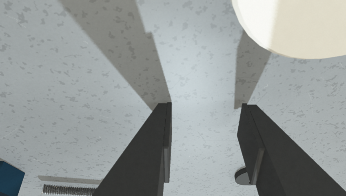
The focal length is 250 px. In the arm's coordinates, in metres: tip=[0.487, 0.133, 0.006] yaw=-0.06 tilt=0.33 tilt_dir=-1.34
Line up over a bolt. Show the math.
Bolt: pixel (67, 190)
Going straight down, the gripper lands at: (203, 111)
Offset right in the image ≈ -0.075 m
Offset up in the image ≈ -0.059 m
Image right, in the arm's axes = (cos(yaw), sin(yaw)) = (cos(-0.06), sin(-0.06)) = (0.998, -0.060)
Image up, in the arm's axes = (-sin(yaw), cos(yaw)) = (0.060, 0.998)
Move = offset right * image right + offset up * image up = -0.075 * (0.998, -0.060) + (-0.059) * (0.060, 0.998) = (-0.078, -0.054) m
Goal = tip + move = (0.487, 0.133) + (-0.078, -0.054) = (0.409, 0.079) m
Length of the move = sqrt((-0.078)^2 + (-0.054)^2) = 0.095 m
Lined up before the move (within 0.02 m)? 0.095 >= 0.02, so no
